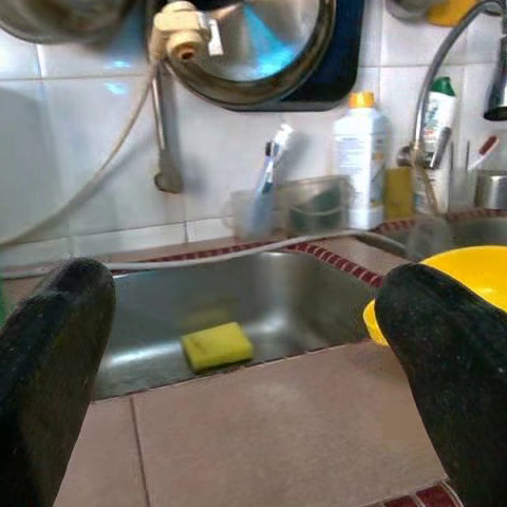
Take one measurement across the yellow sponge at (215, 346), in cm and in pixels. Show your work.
Actual size: about 9.7 cm
Endpoints: (186, 354), (248, 339)
Size in the image = sqrt((248 - 186)^2 + (354 - 339)^2) = 64 px
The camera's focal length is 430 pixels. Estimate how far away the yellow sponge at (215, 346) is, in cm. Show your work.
Depth = focal length * actual size / size in the image = 430 * 9.7 / 64 = 65.2 cm
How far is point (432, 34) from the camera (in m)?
0.78
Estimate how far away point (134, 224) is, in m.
0.70
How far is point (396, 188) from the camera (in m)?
0.80
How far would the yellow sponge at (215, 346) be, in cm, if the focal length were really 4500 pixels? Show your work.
Depth = focal length * actual size / size in the image = 4500 * 9.7 / 64 = 682.0 cm
